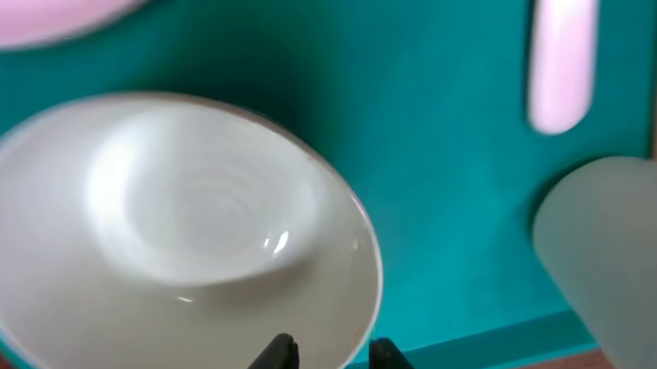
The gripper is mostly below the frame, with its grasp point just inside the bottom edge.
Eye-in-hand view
Say whether the small white bowl near <178, 239> is left of the gripper.
A. Yes B. No
Answer: A
Forward gap along the tool axis between gripper tips and the white cup near <633, 274>, in m?
Answer: 0.024 metres.
How far does the hand have to reach forward to get level with the small white bowl near <178, 239>?
A. 0.024 metres B. 0.066 metres C. 0.015 metres D. 0.040 metres
Answer: B
What's the planar correction from the current tool axis to the white cup near <633, 274>?
A. left by 0.090 metres, up by 0.006 metres B. right by 0.090 metres, up by 0.006 metres
Answer: B
